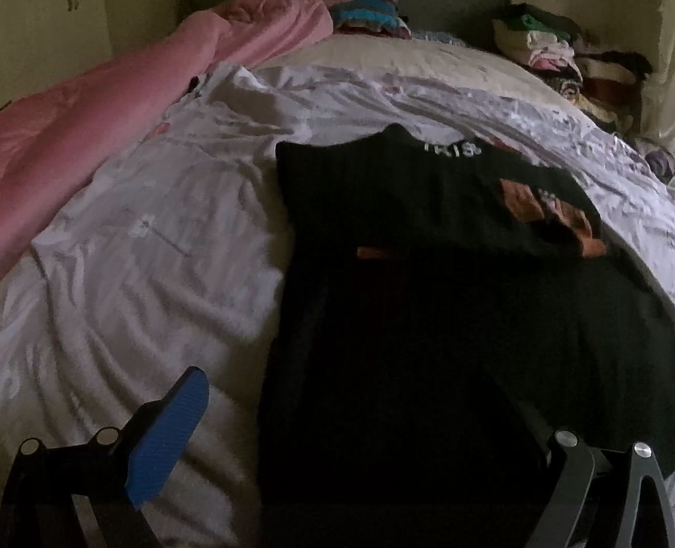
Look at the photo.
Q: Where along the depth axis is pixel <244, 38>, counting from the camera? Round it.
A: 73 cm
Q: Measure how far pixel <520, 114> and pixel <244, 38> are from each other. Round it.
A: 78 cm
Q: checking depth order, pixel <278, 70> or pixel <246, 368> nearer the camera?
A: pixel <246, 368>
